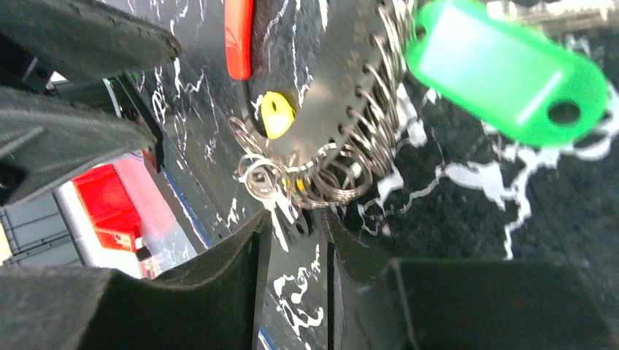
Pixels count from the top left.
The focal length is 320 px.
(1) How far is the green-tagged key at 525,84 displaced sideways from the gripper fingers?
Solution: Roughly 5.7 cm right for the green-tagged key at 525,84.
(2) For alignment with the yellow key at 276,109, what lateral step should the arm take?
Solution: Around 0.8 cm left.
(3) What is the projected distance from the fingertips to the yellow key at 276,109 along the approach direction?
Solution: Roughly 3.9 cm.
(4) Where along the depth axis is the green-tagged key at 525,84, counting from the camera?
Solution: The green-tagged key at 525,84 sits about 7.2 cm away.
